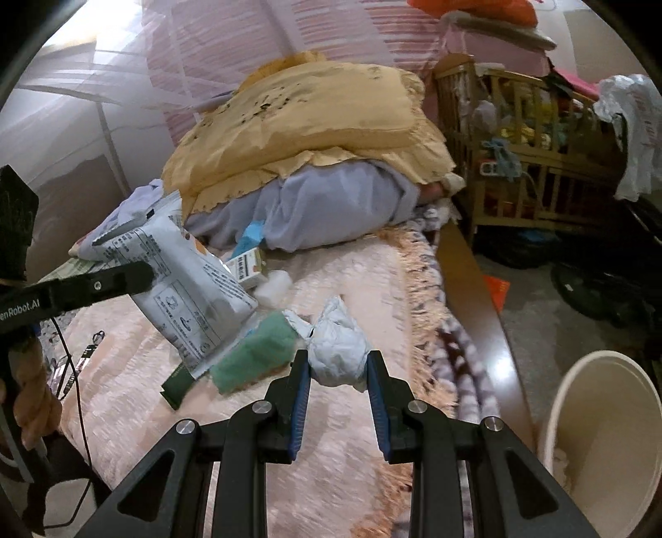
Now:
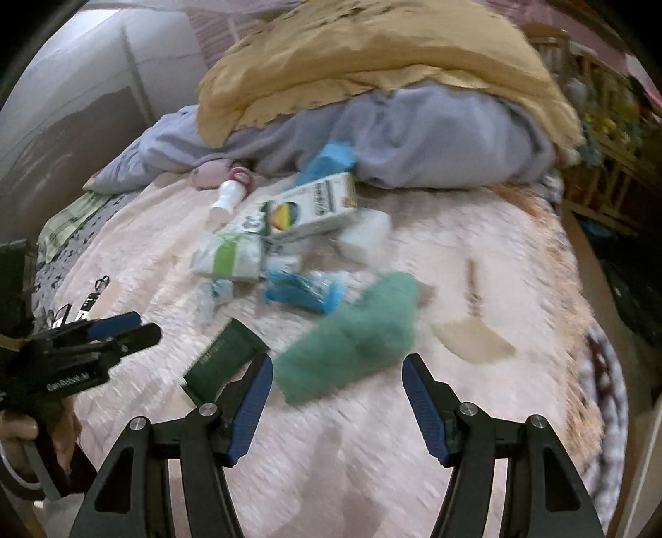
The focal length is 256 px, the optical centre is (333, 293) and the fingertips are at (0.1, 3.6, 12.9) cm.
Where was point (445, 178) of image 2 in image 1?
[327, 238]
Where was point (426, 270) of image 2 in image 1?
[312, 306]
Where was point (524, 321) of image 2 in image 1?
[378, 330]
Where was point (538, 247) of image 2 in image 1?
[398, 273]
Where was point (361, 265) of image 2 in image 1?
[271, 308]
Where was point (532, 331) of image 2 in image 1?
[384, 336]
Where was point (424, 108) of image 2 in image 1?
[302, 190]
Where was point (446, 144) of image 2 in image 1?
[320, 214]
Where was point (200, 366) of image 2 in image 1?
[171, 379]
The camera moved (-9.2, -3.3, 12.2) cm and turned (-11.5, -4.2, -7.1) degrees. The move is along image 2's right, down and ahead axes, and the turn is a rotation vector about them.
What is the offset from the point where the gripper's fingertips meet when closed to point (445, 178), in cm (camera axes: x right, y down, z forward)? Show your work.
In image 1: (327, 238)
Lens distortion: too large to triangulate
Depth ≈ 25.7 cm
Right of the camera ≈ 13.2 cm
Down from the camera ≈ -13.5 cm
From the fingertips = (right, down, depth) − fingertips = (13.2, -13.5, 25.7) − (0.1, 3.6, 12.9) = (13.1, -17.1, 12.8) cm
Between the fingers? no
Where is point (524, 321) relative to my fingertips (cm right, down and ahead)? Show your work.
In image 1: (378, 330)
Lens distortion: too large to triangulate
Depth ≈ 17.1 cm
Right of the camera ≈ 16.2 cm
Down from the camera ≈ 2.4 cm
From the fingertips = (right, down, depth) − fingertips = (16.2, 2.4, 17.1) − (0.1, 3.6, 12.9) = (16.1, -1.2, 4.2) cm
Between the fingers? no
